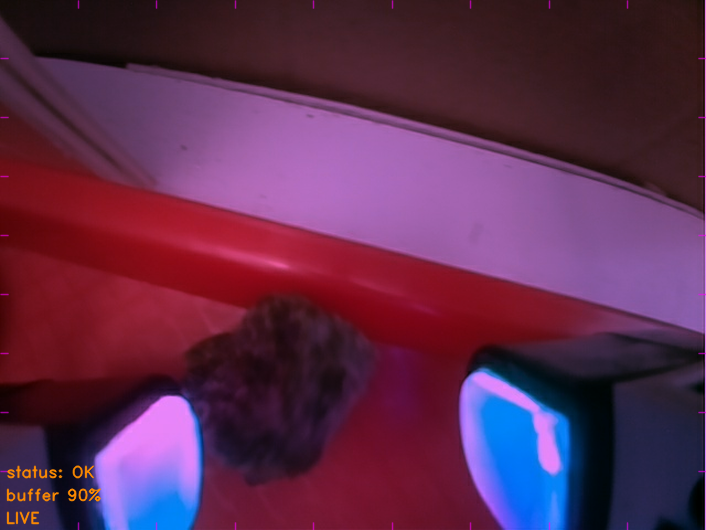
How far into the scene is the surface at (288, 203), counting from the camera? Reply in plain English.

The camera is separated from the surface at (288, 203) by 10.0 centimeters.

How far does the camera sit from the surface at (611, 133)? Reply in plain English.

As far as I can tell, the surface at (611, 133) is 8.8 centimeters from the camera.

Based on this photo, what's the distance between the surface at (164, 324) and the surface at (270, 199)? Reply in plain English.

In the real scene, the surface at (164, 324) and the surface at (270, 199) are separated by 4.3 centimeters, point to point.

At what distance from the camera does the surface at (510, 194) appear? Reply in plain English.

From where the picture was taken, the surface at (510, 194) is about 10.4 centimeters away.

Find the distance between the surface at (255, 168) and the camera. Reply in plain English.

The distance from the camera to the surface at (255, 168) is 10.1 centimeters.

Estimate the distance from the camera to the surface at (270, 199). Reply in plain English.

The photo places the surface at (270, 199) at a depth of 9.9 centimeters.

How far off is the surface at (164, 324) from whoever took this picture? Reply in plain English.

Looking through the camera, the surface at (164, 324) is about 9.1 centimeters away.

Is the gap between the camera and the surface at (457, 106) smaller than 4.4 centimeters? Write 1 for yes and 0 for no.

0

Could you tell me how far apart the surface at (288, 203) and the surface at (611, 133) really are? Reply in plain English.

Taking depth into account, the surface at (288, 203) and the surface at (611, 133) are 8.7 centimeters apart.

